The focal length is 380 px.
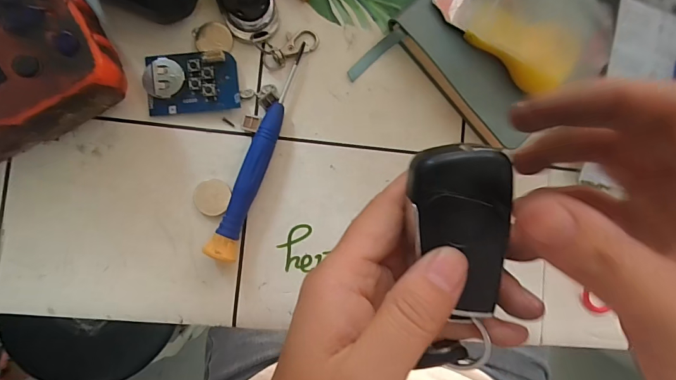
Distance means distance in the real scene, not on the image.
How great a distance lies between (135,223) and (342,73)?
139mm

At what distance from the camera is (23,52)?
16.3 centimetres

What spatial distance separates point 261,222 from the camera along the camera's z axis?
21.0 centimetres

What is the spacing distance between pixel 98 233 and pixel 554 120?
214 mm

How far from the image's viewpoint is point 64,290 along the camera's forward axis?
7.67 inches

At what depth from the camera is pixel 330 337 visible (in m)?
0.124

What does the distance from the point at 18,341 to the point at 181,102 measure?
68.8 centimetres

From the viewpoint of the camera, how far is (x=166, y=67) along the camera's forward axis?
20.0cm

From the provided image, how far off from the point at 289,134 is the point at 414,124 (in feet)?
0.236

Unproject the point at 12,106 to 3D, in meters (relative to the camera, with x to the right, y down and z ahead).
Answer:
(-0.138, -0.036, 0.161)

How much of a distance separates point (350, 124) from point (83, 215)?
15.0cm

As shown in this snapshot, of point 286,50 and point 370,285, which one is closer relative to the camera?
point 370,285

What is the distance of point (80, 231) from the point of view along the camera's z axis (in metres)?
0.197

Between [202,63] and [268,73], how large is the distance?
1.38 inches

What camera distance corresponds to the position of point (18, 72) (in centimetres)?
16.1

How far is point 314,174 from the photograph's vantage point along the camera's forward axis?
0.215m

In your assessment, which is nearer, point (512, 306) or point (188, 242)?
point (512, 306)

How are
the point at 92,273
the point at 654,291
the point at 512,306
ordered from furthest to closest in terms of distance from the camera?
1. the point at 92,273
2. the point at 512,306
3. the point at 654,291

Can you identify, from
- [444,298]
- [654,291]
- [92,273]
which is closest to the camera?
[654,291]

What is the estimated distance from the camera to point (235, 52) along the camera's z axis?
211mm

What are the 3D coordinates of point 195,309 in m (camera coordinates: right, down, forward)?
(-0.076, 0.063, 0.203)

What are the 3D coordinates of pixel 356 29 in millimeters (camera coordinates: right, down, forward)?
(11, -94, 221)

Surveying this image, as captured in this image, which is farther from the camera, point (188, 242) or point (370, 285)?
point (188, 242)
